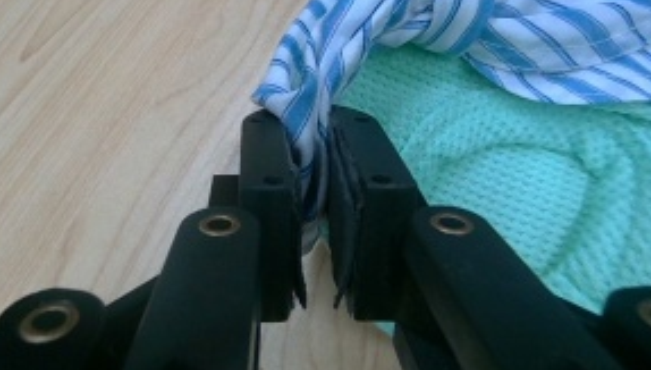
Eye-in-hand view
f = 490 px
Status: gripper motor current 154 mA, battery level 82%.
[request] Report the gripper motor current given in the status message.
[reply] The gripper motor current is 154 mA.
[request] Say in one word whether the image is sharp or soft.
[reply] Soft
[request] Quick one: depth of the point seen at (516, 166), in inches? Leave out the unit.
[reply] 4.5
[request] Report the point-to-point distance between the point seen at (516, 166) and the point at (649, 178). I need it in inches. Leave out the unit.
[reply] 1.5
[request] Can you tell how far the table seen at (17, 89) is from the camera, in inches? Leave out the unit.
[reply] 6.3
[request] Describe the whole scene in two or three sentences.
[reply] A black gripper holds part of a blue and white striped cloth between its jaws. A textured mint-green cloth lies on the right, partly beneath the striped one. Both are on a pale surface with a wood-grain look.
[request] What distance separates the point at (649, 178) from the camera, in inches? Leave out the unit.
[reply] 5.0
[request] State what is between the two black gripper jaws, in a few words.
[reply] A blue and white striped cloth
